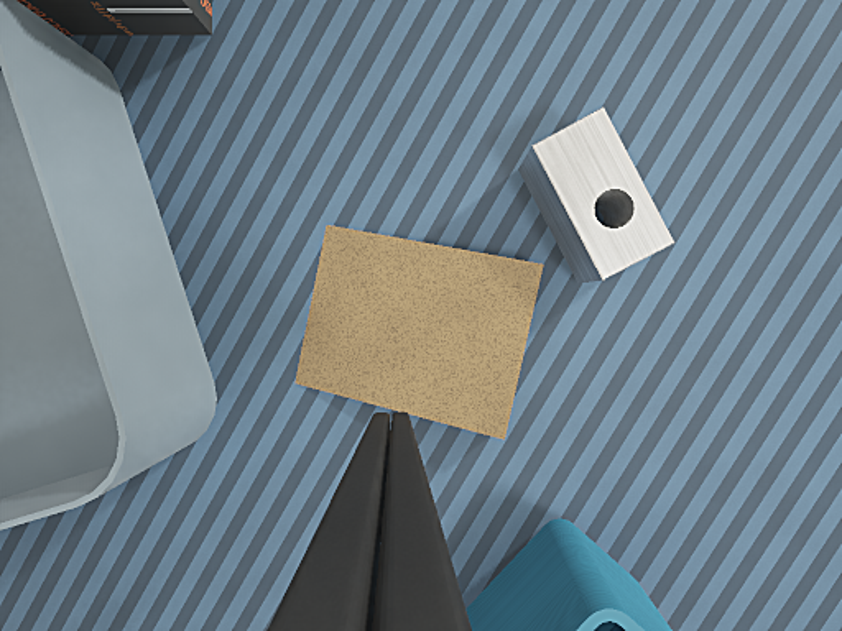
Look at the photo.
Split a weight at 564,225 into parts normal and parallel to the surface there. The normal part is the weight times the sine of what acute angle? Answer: 1°
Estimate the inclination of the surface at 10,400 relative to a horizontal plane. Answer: 0°
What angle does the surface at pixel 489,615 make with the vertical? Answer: 0°
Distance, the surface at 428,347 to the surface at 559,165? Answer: 10 cm
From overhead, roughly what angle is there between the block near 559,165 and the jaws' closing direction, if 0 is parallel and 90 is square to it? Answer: 64°
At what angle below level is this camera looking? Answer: 87°
